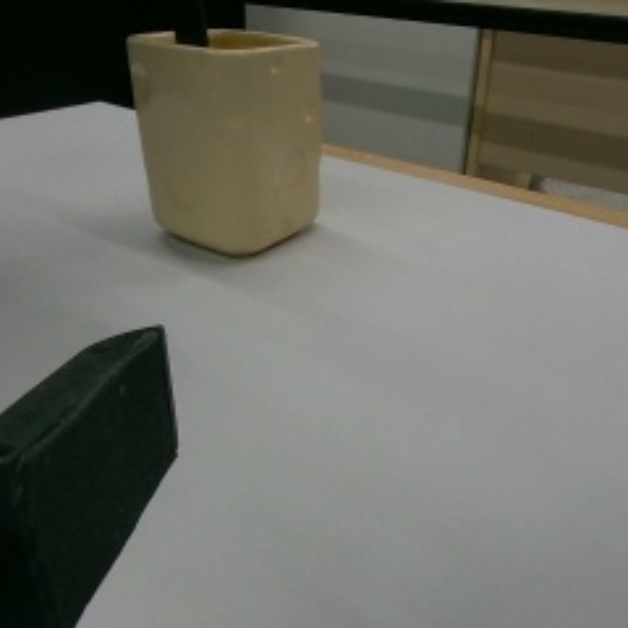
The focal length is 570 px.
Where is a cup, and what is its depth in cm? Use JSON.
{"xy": [226, 98], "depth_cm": 27.3}
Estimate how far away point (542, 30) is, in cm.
102.6
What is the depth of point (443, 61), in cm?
143.9
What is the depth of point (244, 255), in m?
0.322
